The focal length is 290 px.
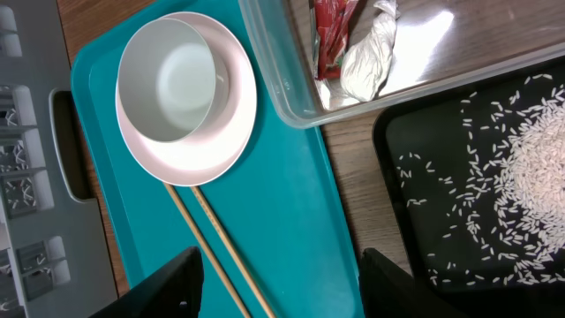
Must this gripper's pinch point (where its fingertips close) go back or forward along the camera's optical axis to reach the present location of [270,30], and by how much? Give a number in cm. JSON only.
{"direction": "forward", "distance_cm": 10.7}

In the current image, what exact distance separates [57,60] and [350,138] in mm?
396

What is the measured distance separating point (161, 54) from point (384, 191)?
275mm

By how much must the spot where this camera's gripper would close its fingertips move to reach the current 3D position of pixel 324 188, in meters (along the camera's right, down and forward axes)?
(0.044, -0.004, 0.191)

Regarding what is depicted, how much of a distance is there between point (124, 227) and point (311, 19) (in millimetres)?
345

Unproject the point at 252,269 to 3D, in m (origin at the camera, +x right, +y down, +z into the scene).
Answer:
(-0.031, 0.127, 0.325)

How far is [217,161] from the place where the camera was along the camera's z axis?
31.7 centimetres

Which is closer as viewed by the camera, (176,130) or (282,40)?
(282,40)

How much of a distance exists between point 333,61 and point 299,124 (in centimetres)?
9.4

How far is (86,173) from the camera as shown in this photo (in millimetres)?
403

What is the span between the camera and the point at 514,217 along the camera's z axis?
0.23 metres

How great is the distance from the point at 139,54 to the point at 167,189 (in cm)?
15.9

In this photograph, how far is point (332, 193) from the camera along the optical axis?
0.922 feet

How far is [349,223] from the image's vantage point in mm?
284

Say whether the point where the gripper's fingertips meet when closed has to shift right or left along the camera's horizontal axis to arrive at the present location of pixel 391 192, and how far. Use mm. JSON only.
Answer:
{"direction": "right", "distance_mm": 102}

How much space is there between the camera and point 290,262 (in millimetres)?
308

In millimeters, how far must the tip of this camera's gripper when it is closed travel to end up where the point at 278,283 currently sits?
244

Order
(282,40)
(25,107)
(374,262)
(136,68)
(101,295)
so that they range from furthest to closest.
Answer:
(101,295), (25,107), (136,68), (282,40), (374,262)

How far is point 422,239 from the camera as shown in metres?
0.26

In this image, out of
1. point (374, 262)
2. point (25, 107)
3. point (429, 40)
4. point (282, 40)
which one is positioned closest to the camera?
point (374, 262)

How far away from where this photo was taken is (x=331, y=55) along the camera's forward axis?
0.819ft

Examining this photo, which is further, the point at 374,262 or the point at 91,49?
the point at 91,49

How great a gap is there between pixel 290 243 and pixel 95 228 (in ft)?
0.93

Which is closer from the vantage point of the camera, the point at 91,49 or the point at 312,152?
the point at 312,152

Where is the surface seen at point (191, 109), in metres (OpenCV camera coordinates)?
(-0.100, -0.054, 0.323)

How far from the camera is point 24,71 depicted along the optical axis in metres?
0.35

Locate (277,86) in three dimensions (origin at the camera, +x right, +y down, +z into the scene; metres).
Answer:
(-0.002, -0.049, 0.197)
